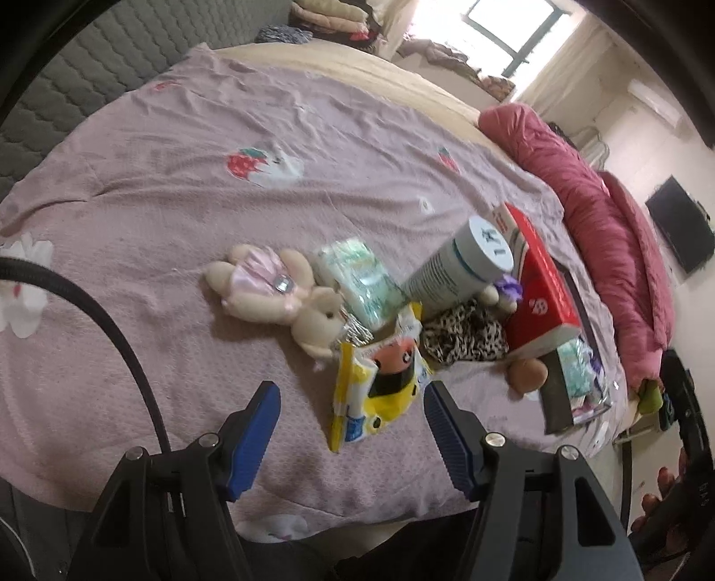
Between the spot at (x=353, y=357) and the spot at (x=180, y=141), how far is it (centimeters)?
30.9 centimeters.
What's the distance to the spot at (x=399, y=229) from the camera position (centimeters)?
29.8 centimeters.
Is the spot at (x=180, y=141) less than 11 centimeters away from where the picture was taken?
No.
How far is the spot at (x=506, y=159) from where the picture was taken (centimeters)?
85.1 centimeters.
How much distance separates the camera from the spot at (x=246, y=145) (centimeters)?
26.6 centimeters.
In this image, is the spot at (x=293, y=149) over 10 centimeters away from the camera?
Yes.
